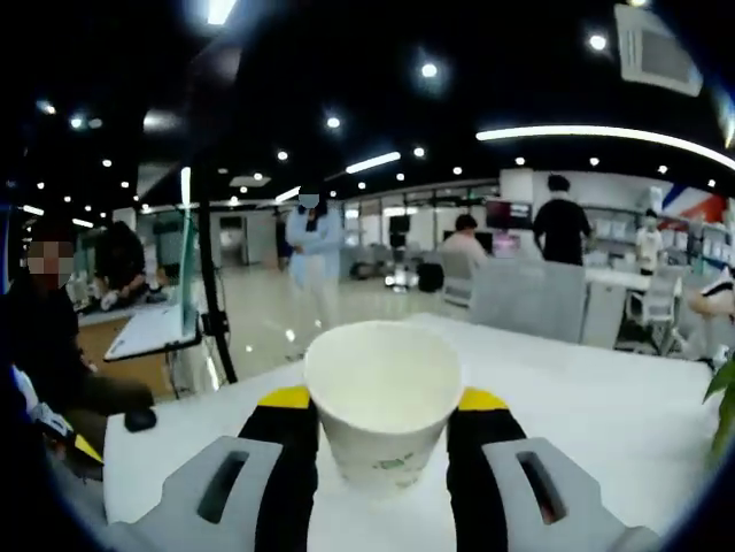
Is the dark stand at <213, 288> nearer to the camera than point <223, 247>, or the other way round? Answer in a sentence. In the comparison between point <223, 247> and the dark stand at <213, 288>, the closer to the camera is the dark stand at <213, 288>.
Tell me the distance from the viewpoint to point <498, 227>. Use feet. No need to be exact. Answer in a sentence. The range from the camera to point <498, 227> is 8 ft.
depth of point <504, 262>
Use feet. No need to be exact. Answer in a sentence. From the lens, point <504, 262> is about 3 ft away.
